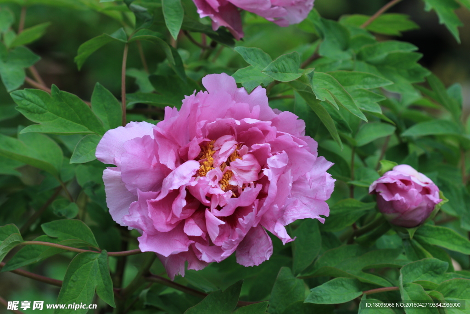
Query: Camera-wise, the small green leaflet seen at 57,112 or pixel 425,162, which is closer?
Result: small green leaflet seen at 57,112
Query: Camera-wise, the light pink outer petal seen at 118,140 or pixel 449,172, which is closer?
Result: light pink outer petal seen at 118,140
Query: Tell me the distance from the viewpoint to the peony bud. In centimetres, please. Roughly is fine. Number only.
Result: 45
Query: Could you check which is nearer to the camera, pixel 400,212 or pixel 210,249?
Result: pixel 210,249
Query: What depth would a depth sensor at the camera report for the pink peony flower seen at 215,177? In centimetres, please. Roughly is fine. Number only.
Result: 41
Query: what depth is the thin branch seen at 78,249 at
In centimetres, please. Roughly is fine. Number only.
Result: 42
